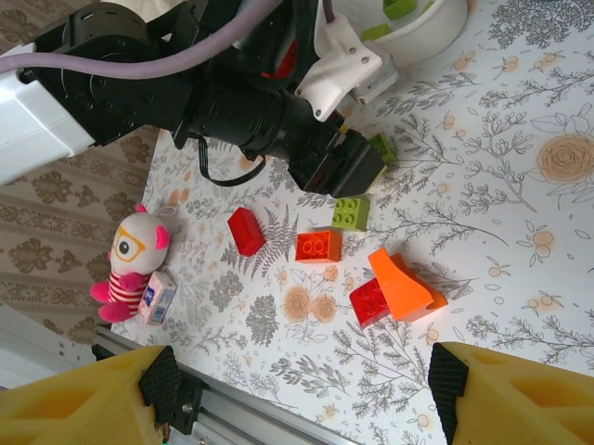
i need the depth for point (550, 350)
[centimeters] 25.2 cm
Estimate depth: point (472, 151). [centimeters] 32.7 cm
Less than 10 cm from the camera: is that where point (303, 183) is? no
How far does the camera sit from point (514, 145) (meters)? 0.304 m
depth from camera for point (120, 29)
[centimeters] 20.5 cm
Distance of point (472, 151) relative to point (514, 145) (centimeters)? 3.4 cm
